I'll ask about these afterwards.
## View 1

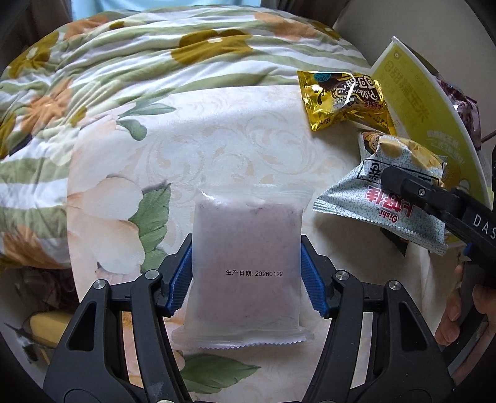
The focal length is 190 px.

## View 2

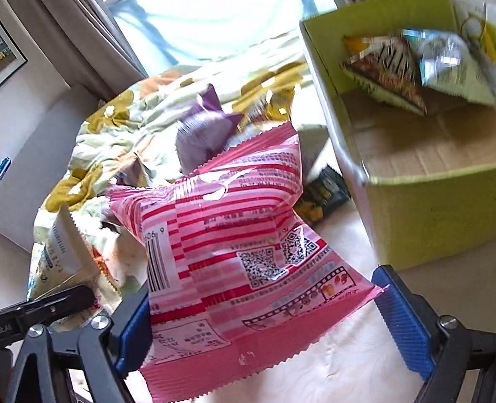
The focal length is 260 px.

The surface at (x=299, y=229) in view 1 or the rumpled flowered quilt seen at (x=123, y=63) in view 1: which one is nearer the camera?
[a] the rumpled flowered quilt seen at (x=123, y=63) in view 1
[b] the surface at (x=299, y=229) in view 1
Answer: [b]
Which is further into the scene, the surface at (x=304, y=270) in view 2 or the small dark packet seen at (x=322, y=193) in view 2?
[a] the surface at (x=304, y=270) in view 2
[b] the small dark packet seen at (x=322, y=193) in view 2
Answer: [b]
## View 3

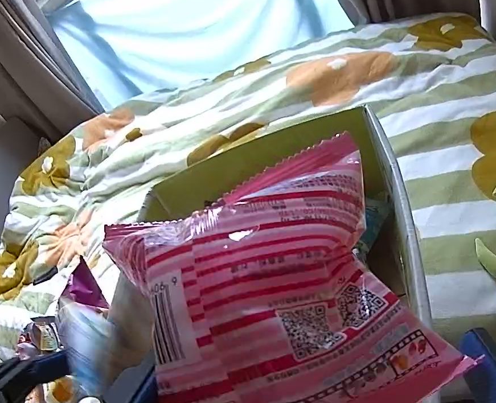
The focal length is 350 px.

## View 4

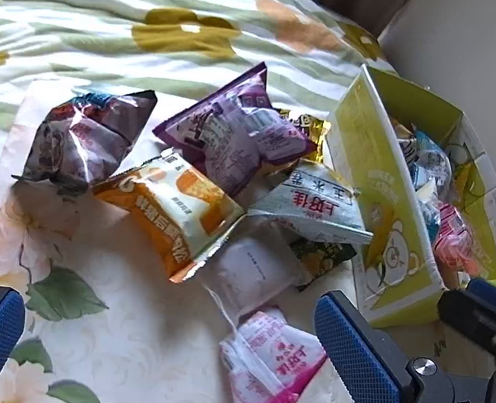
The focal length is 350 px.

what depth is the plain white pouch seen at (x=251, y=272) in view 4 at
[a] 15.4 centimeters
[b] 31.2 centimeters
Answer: [b]
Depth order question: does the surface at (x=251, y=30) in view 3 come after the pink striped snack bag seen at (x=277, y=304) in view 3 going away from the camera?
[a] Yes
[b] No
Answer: [a]
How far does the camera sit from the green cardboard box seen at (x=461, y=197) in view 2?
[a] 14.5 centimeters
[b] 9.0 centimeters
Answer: [b]
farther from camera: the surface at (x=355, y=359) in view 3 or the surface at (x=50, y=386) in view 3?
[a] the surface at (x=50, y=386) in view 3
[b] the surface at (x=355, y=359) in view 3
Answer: [a]
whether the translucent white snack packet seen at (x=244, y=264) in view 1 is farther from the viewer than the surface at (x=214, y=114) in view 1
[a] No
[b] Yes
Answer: [a]
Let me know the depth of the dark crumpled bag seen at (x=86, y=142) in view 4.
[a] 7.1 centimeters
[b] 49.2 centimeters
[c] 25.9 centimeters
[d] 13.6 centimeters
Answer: [c]
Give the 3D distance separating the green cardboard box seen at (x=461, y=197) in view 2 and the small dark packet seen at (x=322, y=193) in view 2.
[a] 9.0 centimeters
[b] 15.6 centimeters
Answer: [b]
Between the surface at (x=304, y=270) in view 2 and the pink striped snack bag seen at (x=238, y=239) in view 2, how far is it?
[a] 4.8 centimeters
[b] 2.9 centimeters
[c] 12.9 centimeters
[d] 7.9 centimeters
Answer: [b]
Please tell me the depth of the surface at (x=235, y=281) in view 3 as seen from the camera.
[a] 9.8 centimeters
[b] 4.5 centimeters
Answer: [a]
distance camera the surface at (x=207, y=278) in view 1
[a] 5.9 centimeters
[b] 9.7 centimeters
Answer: [b]
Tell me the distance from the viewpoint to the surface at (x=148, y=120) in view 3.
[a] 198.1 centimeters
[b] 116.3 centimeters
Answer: [b]
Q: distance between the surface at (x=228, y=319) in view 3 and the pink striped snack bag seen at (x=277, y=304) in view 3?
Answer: 1.5 centimeters
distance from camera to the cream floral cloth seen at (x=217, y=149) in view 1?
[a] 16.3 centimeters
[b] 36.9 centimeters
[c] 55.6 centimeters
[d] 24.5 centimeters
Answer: [a]
